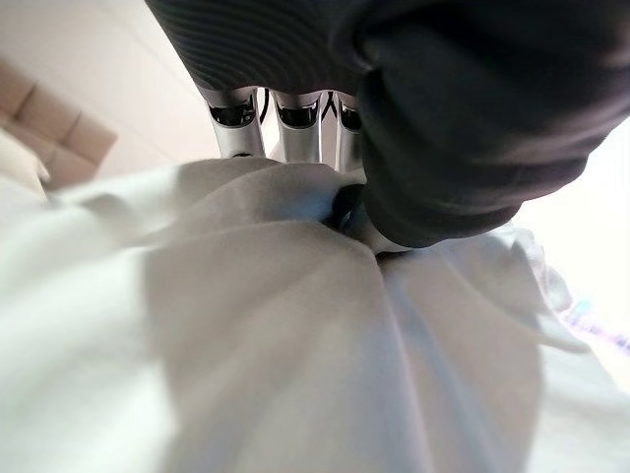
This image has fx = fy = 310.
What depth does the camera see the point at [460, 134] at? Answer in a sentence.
In camera coordinates, the point at [460, 134] has a depth of 2.3 in.
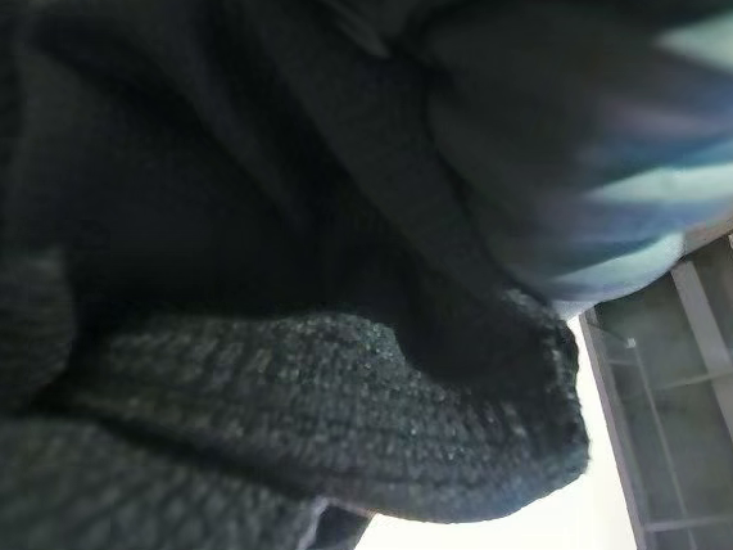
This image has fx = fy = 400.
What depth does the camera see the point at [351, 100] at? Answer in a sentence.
In camera coordinates, the point at [351, 100] has a depth of 2.6 in.
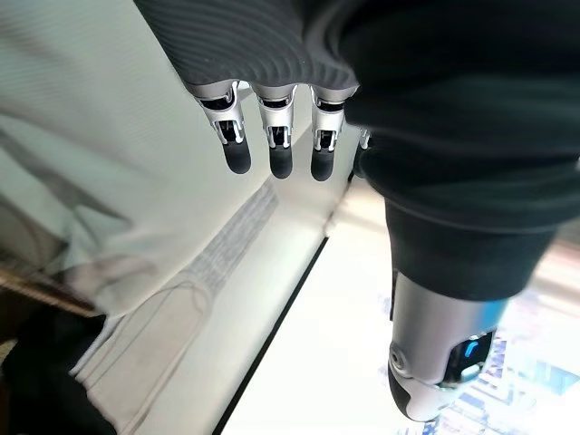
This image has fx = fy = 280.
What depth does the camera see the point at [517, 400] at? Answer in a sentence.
In camera coordinates, the point at [517, 400] has a depth of 62.7 in.
